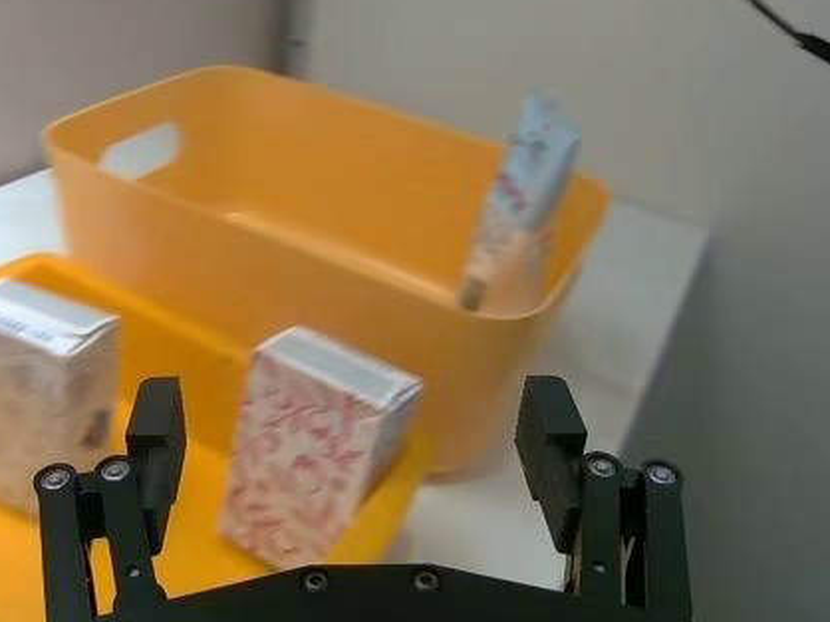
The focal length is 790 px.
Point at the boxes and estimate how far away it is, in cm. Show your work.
Position in the image: (312, 466)
Opposite edges: (236, 423), (374, 485)
Apparent span = √((374 − 236)² + (485 − 423)²) = 151 px
Physical span ≈ 6.1 cm
Distance from the camera = focal length × physical span / apparent span = 790 × 6.1 / 151 = 31.9 cm
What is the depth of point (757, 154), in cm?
58.5
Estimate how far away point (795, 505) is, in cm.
70.3
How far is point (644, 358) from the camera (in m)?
0.502
